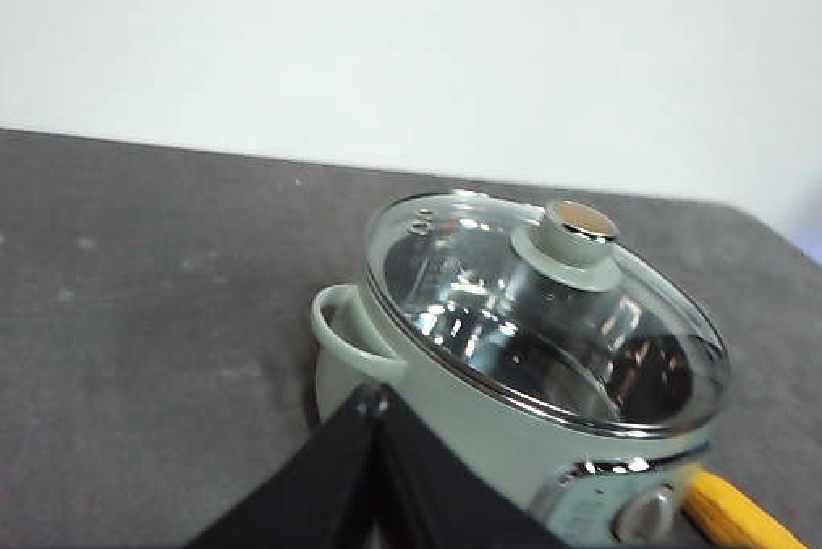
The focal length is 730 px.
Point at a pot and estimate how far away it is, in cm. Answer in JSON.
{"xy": [560, 365], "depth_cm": 55.6}
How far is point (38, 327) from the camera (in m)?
0.508
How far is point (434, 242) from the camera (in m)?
0.518
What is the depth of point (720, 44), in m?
0.973
